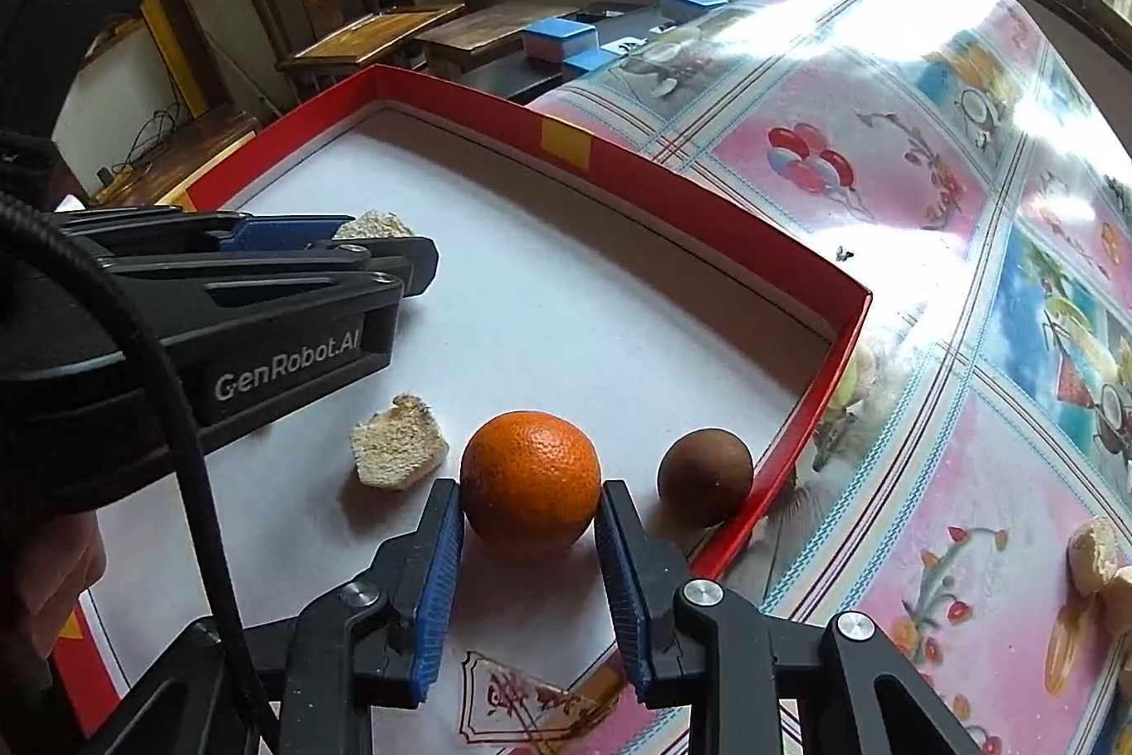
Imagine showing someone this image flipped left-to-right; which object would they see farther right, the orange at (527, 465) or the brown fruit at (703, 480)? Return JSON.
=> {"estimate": "the orange"}
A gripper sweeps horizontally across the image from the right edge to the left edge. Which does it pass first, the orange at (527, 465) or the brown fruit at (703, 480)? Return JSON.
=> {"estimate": "the brown fruit"}
